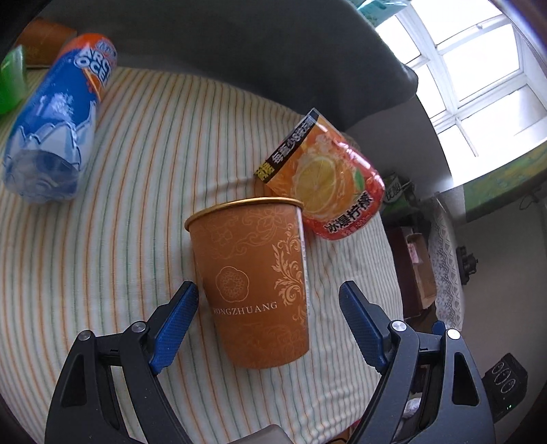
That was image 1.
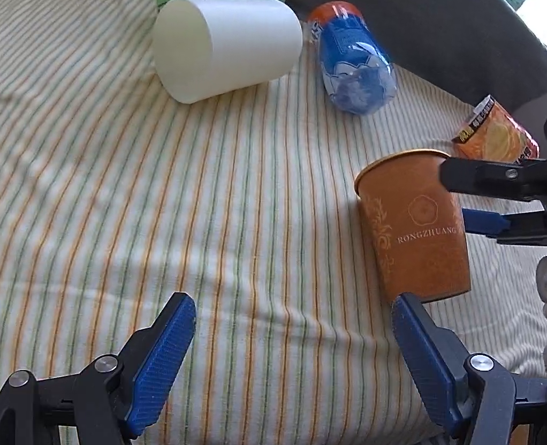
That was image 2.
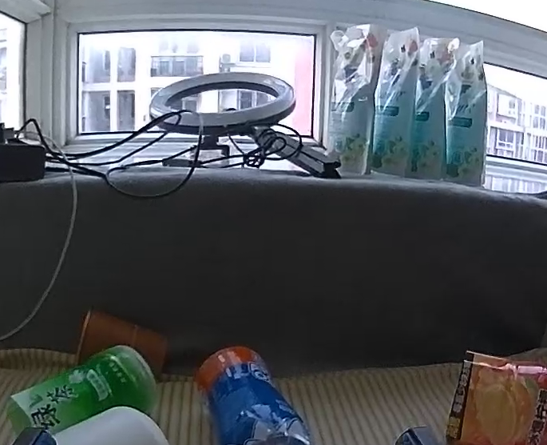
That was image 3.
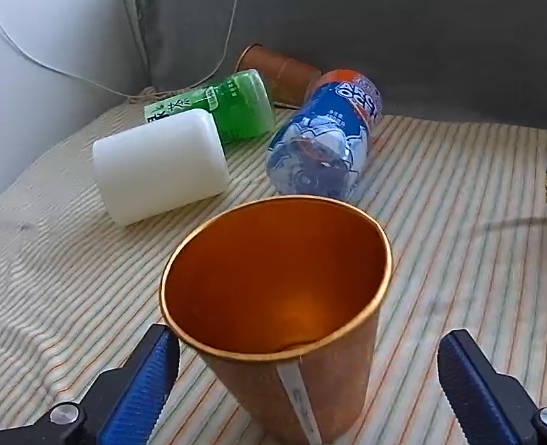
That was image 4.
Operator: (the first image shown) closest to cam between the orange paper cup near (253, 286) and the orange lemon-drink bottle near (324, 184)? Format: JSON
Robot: {"result": "orange paper cup"}
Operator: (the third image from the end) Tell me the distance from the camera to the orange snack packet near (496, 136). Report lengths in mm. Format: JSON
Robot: {"result_mm": 303}
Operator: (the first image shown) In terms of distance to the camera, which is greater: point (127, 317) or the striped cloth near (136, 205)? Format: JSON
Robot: {"result": "striped cloth near (136, 205)"}
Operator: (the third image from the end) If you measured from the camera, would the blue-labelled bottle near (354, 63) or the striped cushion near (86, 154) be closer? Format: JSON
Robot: {"result": "striped cushion"}
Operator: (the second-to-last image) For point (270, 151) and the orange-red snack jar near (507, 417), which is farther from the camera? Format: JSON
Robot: {"result": "point (270, 151)"}
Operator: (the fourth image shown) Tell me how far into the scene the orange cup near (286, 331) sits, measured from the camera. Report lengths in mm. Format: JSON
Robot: {"result_mm": 173}
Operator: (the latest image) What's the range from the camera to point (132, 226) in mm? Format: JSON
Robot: {"result_mm": 314}
